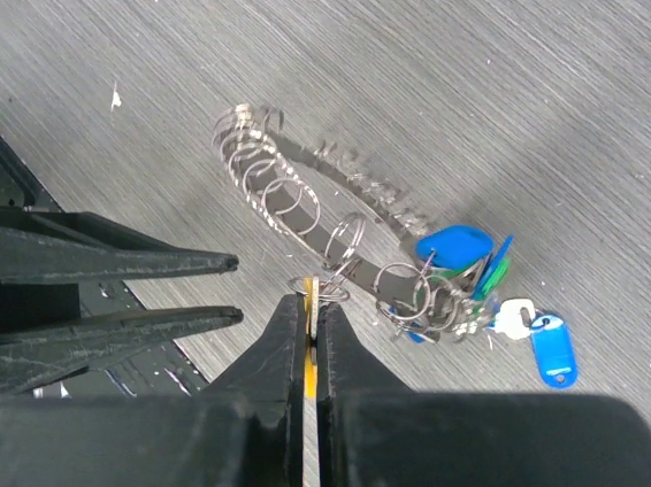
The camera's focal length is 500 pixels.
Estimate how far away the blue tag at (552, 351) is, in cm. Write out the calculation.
Actual span ≈ 2.3 cm
Edges: (535, 356), (572, 346)
Span in the image = √((572 − 535)² + (356 − 346)²) = 38 px
Distance = focal length × actual span ÷ span in the image = 500 × 2.3 ÷ 38 = 30.3 cm
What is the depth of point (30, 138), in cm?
41.9
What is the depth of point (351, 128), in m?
0.35
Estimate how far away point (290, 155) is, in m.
0.36
